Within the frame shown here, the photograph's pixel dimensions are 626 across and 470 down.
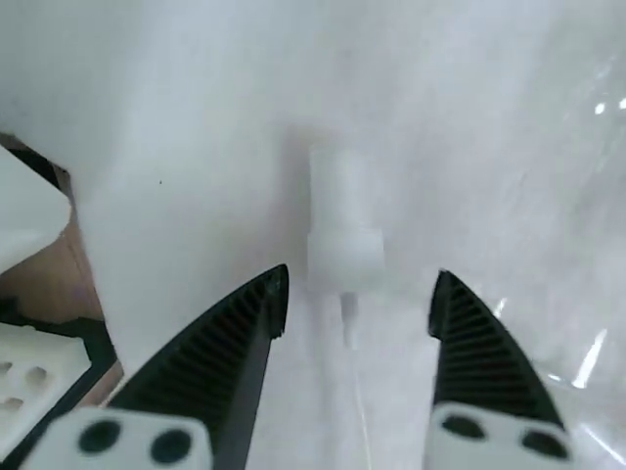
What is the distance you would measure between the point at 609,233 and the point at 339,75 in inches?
4.12

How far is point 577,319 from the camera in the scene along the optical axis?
14.8 centimetres

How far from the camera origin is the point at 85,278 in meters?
0.137

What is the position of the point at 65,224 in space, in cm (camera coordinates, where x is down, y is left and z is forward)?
(-0.3, 7.0, 12.2)

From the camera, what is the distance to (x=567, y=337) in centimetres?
14.8

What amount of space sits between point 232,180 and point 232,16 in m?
0.053

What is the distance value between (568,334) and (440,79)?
0.311 feet

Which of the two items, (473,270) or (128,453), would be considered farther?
(473,270)

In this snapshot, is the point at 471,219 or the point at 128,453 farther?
the point at 471,219

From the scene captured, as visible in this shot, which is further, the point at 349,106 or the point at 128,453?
the point at 349,106

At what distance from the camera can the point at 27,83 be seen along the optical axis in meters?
0.137

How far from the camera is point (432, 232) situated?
0.146 m

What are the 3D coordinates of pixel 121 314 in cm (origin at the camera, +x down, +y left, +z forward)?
(2.5, 6.2, 13.8)

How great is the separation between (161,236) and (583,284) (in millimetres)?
139

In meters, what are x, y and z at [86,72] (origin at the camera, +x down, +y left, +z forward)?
(-0.051, 0.073, 0.138)

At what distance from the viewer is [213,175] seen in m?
0.140

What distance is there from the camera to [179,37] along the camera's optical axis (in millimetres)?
141

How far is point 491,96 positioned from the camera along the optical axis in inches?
5.80

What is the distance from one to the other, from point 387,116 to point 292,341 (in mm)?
80

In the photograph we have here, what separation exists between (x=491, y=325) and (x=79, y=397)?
120 mm

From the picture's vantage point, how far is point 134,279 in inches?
5.43
